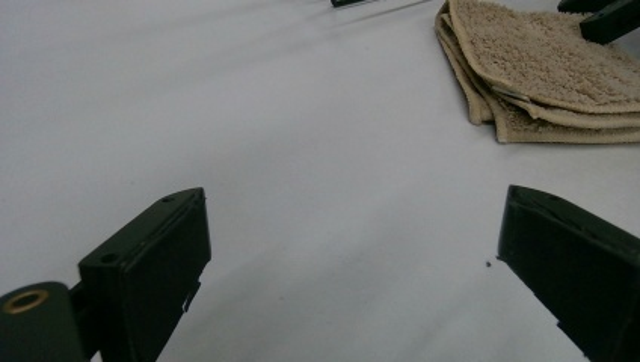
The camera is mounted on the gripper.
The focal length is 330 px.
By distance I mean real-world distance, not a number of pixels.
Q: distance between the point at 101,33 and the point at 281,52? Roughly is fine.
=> around 12 cm
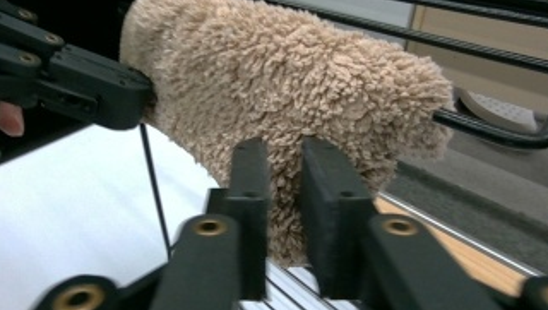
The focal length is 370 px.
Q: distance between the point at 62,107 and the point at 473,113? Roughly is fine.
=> around 184 cm
